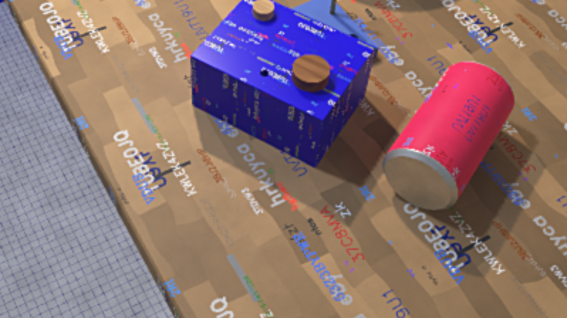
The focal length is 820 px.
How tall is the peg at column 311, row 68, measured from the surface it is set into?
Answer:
About 1.2cm.
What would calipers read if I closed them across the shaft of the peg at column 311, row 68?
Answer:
About 3.1cm.
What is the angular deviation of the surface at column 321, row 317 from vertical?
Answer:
About 90°.
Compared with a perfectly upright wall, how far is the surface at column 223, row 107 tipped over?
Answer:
About 0°.
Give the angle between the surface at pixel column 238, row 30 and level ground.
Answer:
About 0°.
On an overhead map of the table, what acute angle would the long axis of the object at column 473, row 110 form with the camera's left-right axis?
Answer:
About 57°.
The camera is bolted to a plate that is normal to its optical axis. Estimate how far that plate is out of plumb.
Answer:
About 55°.
